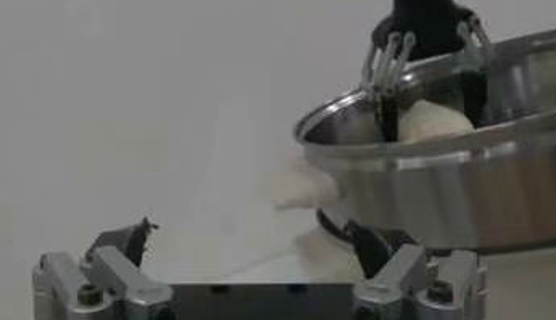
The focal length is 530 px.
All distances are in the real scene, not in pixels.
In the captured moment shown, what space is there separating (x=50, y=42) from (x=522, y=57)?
52.3 cm

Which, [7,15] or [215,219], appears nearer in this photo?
[7,15]

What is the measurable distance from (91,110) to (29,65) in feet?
0.308

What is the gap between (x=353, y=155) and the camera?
33.6 centimetres

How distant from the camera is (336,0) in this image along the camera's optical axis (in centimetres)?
69.5

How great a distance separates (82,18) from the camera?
2.061ft

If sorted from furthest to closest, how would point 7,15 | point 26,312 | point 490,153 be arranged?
1. point 26,312
2. point 7,15
3. point 490,153

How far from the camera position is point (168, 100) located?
0.676 m

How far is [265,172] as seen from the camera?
0.730 meters

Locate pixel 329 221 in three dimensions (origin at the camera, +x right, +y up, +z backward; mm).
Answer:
(35, -43, -389)

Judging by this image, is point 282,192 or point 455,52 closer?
point 282,192

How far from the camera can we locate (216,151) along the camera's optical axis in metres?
0.707

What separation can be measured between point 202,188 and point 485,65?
1.299 feet

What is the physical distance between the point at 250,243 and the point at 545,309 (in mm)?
473

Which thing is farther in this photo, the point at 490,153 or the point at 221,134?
the point at 221,134

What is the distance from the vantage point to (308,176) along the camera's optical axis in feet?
1.229

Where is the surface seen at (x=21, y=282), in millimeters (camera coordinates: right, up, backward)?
(-342, -163, -688)

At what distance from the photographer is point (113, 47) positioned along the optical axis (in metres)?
0.645

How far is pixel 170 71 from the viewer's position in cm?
66.8

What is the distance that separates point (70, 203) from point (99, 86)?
160 mm

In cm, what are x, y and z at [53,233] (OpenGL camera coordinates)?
(-29.7, -9.8, -68.4)

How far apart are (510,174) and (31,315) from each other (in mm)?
643

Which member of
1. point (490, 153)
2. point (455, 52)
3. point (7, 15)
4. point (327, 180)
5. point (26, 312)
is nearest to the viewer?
point (490, 153)
